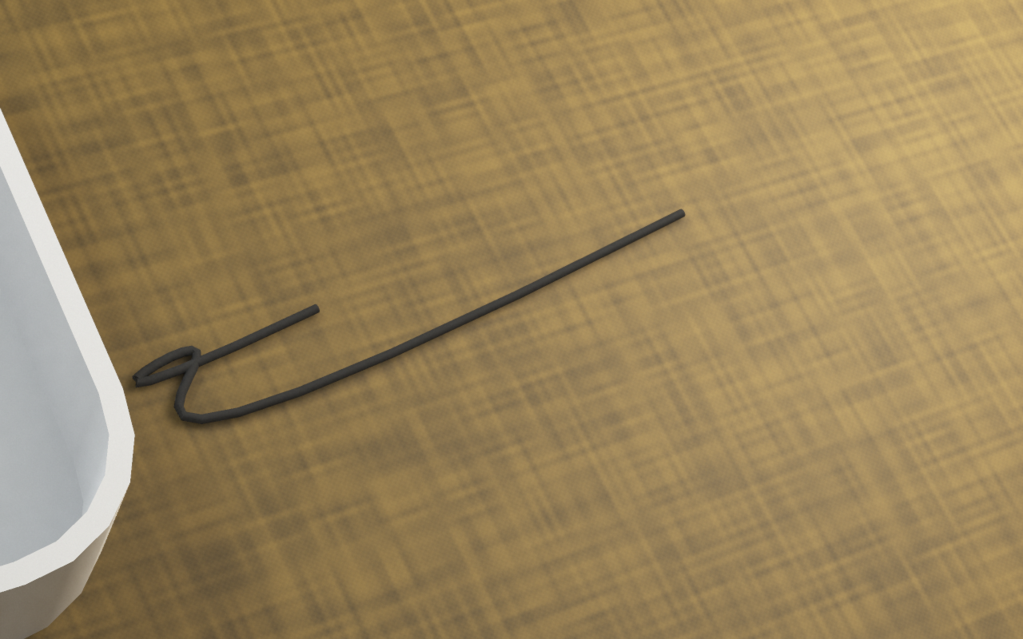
What's the z-distance of point (860,177) from the camera (centimeters)?
Approximately 97.7 cm.
How far back from the lens is point (34,594) (centimeters)?
75.4 cm or so.
How much distance separates the camera from point (309,311) (centimeters)?
That's 87.1 cm.
What's the distance to point (101,549) from the camera position (centimeters)?
I'd estimate 80.2 cm.
Find the distance between point (73,598) and the camera. Measure in centimeters.
It's roughly 79.5 cm from the lens.
How far is point (50,517) from where the picture was taken (centimeters)?
Depth: 80.5 cm.
